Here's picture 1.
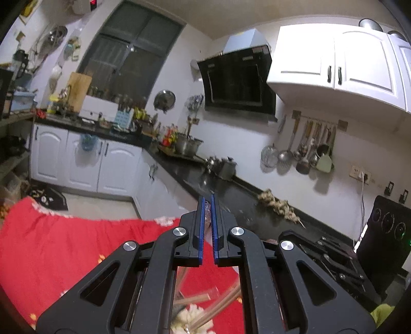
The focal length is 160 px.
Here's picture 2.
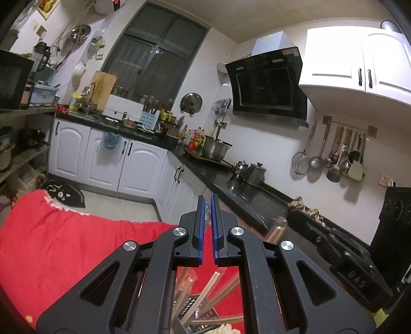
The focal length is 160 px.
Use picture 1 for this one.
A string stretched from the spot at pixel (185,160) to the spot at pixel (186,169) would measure 30.0 cm.
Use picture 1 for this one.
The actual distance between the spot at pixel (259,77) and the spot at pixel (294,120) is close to 40.5 cm.
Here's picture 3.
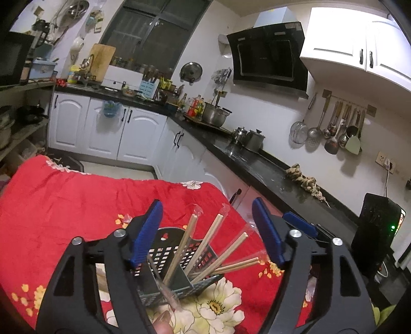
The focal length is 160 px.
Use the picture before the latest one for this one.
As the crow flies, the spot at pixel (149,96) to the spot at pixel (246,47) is 161.4 cm.
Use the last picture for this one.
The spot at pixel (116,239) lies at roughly 6.8 cm from the camera.
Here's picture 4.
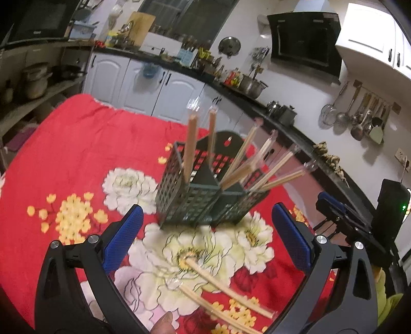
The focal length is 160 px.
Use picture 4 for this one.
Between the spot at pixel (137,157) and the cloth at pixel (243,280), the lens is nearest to the cloth at pixel (243,280).
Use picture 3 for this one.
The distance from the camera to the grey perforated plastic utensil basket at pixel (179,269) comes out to 20.7 cm.
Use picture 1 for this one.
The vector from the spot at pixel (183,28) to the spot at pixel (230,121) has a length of 183.3 cm.
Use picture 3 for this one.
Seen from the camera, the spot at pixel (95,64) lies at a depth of 125.7 cm.
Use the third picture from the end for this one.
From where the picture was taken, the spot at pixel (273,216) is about 62.5 cm away.
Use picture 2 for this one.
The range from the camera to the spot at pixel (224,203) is 73.2 cm.
